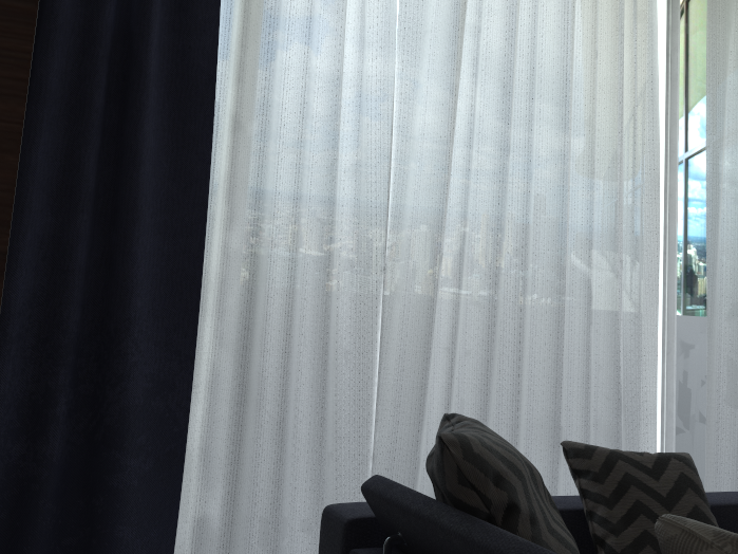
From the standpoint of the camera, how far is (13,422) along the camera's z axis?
254 cm

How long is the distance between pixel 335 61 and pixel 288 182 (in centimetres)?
41

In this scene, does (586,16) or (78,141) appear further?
(586,16)

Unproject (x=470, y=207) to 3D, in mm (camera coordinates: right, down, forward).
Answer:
(349, -238, 3195)

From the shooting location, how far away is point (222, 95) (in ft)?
9.23

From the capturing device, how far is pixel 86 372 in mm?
2664

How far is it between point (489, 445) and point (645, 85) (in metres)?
1.98

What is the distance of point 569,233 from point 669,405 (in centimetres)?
78

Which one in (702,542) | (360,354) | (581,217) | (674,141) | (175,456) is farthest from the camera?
(674,141)

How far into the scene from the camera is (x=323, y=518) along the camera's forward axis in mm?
2402

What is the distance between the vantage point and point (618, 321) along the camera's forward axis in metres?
3.32

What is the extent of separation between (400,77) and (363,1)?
28 cm

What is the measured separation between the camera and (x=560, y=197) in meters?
3.25

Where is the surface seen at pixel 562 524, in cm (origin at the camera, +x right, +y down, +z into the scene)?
(43, 54, 212)

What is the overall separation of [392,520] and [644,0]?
7.54ft

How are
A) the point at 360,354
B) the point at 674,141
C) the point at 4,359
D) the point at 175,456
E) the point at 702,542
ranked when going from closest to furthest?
the point at 702,542
the point at 4,359
the point at 175,456
the point at 360,354
the point at 674,141

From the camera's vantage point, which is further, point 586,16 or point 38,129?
point 586,16

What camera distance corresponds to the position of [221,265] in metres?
2.86

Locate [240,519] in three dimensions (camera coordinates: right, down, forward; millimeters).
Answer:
(-374, 701, 2836)

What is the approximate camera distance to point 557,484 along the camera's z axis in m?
3.22

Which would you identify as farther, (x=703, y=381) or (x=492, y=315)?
(x=703, y=381)

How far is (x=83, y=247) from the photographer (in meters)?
2.60

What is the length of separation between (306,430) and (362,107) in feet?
3.37
